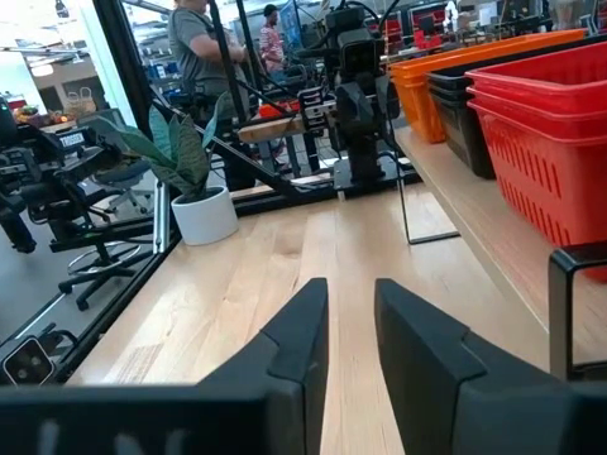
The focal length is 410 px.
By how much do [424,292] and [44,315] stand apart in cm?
273.7

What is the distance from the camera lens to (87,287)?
2.736 meters

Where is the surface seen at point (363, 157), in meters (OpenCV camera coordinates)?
(0.109, -0.127, 0.739)

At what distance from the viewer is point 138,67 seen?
0.705 m

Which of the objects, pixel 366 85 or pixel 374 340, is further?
pixel 366 85

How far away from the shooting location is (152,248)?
2.429 feet

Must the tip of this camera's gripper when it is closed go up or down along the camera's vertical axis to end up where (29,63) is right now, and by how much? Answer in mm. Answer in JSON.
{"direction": "up", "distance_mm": 1575}

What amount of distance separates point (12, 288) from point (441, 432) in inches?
143.38

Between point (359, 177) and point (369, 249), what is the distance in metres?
0.242

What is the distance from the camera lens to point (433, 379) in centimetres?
7.1

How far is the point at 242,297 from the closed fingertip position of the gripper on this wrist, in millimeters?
408

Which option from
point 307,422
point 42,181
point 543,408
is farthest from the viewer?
point 42,181

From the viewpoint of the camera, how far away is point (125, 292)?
58.0 centimetres

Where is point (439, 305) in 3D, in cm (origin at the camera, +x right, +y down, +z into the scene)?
(13.4, 7.6, 39.7)

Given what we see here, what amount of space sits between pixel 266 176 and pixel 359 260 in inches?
12.55

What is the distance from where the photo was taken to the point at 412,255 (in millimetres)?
501

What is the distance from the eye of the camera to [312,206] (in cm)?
75.9

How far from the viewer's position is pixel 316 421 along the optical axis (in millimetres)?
77

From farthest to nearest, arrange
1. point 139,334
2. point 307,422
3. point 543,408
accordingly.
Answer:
point 139,334, point 307,422, point 543,408

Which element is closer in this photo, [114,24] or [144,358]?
[144,358]

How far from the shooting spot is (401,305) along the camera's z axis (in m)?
0.087

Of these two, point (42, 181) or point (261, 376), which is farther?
point (42, 181)

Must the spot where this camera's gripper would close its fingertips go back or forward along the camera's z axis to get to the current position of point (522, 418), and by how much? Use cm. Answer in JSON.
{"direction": "back", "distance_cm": 6.3}

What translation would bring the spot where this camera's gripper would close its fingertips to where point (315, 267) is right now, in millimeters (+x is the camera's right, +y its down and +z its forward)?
(1, 32, 421)

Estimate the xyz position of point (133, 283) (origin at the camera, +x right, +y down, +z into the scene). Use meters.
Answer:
(-0.246, 0.082, 0.602)

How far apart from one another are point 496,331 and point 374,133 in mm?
430

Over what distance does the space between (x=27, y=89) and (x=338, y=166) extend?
14.259ft
